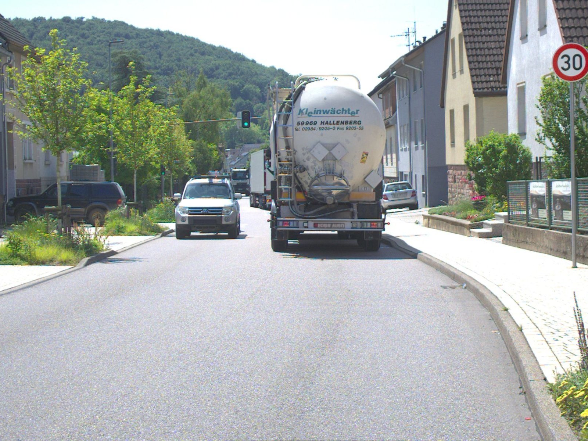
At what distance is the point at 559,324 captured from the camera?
1244 centimetres

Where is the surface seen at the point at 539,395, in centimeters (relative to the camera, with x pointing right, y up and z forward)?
(172, -122, 879)

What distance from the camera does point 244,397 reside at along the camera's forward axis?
9101mm

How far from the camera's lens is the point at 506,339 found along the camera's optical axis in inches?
488

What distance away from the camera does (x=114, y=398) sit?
9036 millimetres

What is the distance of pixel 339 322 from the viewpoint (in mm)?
13934

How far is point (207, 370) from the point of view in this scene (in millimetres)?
10276

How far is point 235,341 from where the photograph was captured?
12110 millimetres

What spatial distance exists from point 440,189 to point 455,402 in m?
51.4

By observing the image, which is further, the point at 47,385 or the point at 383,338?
the point at 383,338

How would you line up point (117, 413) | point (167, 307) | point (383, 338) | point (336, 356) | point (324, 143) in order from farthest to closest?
1. point (324, 143)
2. point (167, 307)
3. point (383, 338)
4. point (336, 356)
5. point (117, 413)

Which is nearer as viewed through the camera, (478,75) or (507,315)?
(507,315)

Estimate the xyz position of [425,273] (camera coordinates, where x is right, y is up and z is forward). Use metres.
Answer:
(2.21, -0.89, 21.15)

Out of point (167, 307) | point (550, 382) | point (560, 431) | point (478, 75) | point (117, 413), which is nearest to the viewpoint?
point (560, 431)

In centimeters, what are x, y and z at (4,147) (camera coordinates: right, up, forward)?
(-1131, 282, 4940)

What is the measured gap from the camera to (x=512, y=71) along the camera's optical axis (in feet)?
147

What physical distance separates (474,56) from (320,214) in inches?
919

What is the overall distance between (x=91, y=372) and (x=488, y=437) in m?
3.86

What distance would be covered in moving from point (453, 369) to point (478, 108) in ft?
125

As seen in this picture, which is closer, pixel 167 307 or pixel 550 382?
pixel 550 382

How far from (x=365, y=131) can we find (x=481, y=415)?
59.6ft

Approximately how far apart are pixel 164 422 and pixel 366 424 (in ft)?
4.28

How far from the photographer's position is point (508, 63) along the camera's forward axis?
148 feet
